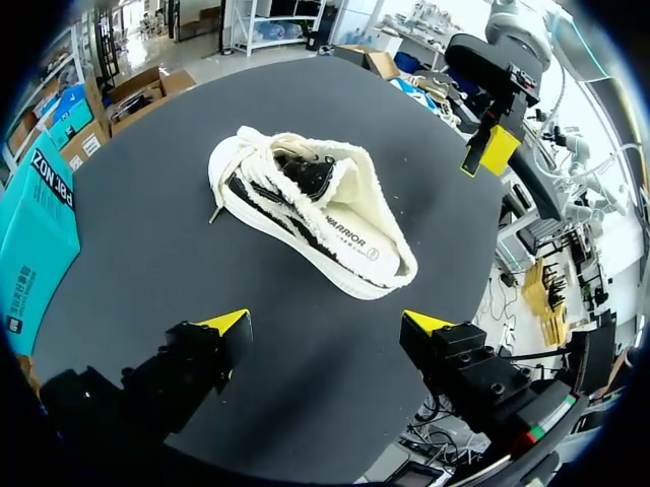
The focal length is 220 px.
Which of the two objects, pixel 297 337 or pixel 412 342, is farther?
pixel 297 337

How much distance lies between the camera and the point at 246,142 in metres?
0.205

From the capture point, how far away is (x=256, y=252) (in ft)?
0.726

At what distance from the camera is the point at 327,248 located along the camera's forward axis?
16.5cm

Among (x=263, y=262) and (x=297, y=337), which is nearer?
(x=297, y=337)

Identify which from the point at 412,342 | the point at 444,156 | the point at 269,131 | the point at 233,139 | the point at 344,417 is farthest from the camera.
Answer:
the point at 444,156

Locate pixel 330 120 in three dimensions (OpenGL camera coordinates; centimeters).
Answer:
(0.6, 21.2, -34.6)

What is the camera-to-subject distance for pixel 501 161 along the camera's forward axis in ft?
0.415

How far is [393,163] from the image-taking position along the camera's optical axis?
33.2cm

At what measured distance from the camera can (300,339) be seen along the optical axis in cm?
19.5

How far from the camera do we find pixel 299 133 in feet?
1.021

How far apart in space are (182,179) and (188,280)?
0.460ft

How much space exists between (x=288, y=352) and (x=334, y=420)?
0.305 ft

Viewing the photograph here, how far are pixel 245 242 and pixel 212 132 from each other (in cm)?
20.5

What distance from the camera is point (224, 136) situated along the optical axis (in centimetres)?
27.8

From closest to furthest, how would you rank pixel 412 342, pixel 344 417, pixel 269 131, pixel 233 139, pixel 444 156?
pixel 412 342 < pixel 344 417 < pixel 233 139 < pixel 269 131 < pixel 444 156

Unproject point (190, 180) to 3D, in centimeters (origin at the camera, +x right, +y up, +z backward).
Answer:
(-18.1, 7.7, -23.6)

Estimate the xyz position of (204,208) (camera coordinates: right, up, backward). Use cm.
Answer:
(-14.6, 3.5, -22.5)

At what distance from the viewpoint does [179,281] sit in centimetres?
18.6

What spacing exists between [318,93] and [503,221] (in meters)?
1.659

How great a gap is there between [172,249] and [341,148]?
20.8 centimetres

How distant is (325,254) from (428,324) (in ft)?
0.394

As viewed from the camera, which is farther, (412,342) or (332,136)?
(332,136)
